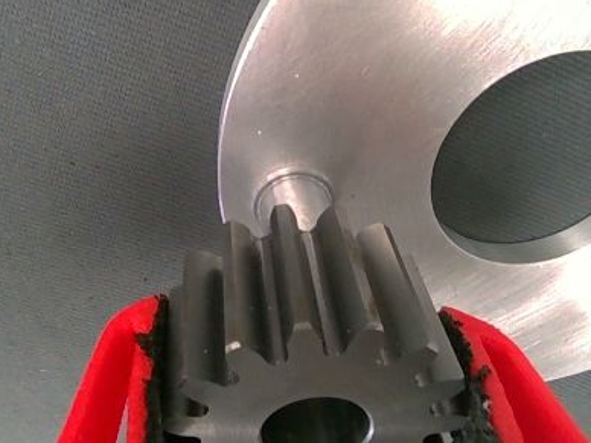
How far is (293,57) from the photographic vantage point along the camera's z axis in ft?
0.333

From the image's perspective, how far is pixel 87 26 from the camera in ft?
0.327

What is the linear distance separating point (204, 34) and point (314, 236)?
43 mm

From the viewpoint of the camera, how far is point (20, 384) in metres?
0.150

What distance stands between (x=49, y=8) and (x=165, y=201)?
0.146ft

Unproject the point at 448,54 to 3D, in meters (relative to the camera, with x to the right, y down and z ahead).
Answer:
(0.027, -0.030, 0.105)

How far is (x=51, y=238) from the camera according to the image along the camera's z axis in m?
0.125

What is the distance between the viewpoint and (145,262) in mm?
132

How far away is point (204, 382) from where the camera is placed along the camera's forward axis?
75 mm

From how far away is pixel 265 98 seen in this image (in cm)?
10.5

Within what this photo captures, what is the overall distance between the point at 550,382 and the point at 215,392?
0.126 meters

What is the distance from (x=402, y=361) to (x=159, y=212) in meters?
0.067

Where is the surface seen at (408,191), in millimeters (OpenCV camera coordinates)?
(23, -6, 121)

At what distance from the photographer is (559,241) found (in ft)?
0.456

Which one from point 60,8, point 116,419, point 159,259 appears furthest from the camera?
point 159,259

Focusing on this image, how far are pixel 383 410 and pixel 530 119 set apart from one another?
0.231ft

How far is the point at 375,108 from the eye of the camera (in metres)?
0.109

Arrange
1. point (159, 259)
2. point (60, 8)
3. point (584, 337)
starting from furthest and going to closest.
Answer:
point (584, 337)
point (159, 259)
point (60, 8)

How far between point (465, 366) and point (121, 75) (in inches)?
2.96

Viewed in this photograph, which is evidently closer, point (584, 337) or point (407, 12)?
point (407, 12)

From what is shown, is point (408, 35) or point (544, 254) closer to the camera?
point (408, 35)

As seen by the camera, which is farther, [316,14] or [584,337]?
[584,337]

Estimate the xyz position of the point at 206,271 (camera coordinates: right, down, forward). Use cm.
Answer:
(-1.3, 0.7, 8.8)
